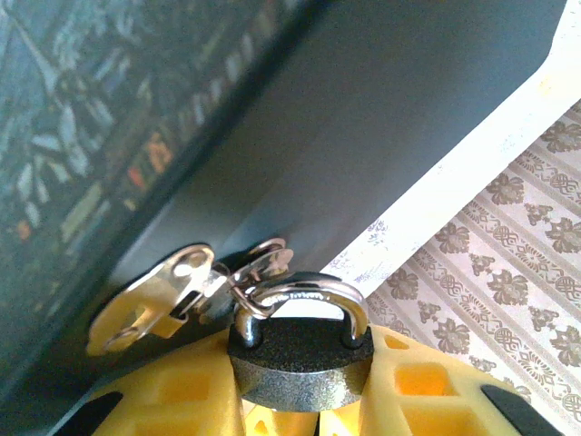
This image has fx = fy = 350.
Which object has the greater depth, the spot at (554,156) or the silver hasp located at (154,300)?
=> The spot at (554,156).
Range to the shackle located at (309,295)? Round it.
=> 7 cm.
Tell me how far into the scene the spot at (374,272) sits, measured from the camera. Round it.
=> 63 cm.
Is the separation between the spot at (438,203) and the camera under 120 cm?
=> Yes.
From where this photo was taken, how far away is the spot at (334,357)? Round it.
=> 7 cm.
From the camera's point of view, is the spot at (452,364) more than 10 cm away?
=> No.
